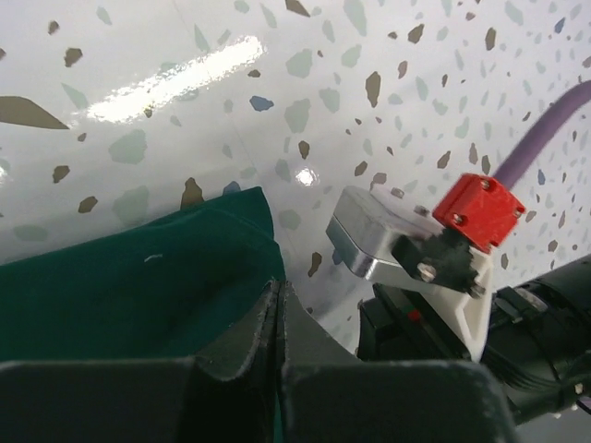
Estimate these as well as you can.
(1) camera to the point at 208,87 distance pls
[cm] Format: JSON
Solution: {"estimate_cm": 21.1}
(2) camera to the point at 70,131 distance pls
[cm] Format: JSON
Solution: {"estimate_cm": 18.2}
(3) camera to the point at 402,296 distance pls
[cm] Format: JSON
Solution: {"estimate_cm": 16.9}
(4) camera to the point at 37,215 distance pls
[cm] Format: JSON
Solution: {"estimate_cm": 18.3}
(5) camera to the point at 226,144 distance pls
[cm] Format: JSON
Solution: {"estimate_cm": 22.3}
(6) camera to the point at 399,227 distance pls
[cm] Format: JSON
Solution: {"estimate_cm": 11.9}
